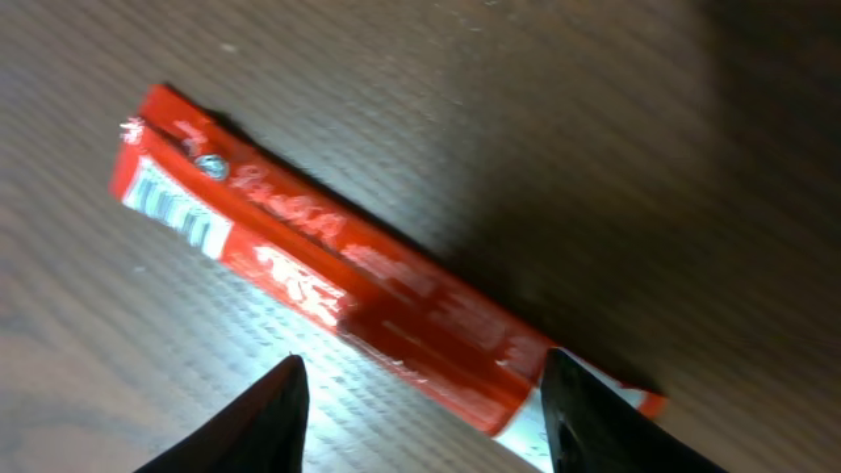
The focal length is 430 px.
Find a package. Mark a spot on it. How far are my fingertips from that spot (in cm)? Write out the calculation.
Where the fingertips would meet: pixel (415, 391), depth ≈ 9.5 cm
Package: pixel (260, 218), depth ≈ 10.7 cm
Forward = object depth - fingertip depth = 10.7 - 9.5 = 1.2 cm
Right of the fingertips ≈ -3.9 cm
Down from the fingertips ≈ -3.9 cm
Distance = √(forward² + right² + down²) = √(1.2² + (-3.9)² + (-3.9)²) = 5.6 cm
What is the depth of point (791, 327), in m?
0.099
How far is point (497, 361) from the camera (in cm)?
10.2
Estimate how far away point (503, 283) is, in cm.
10.8
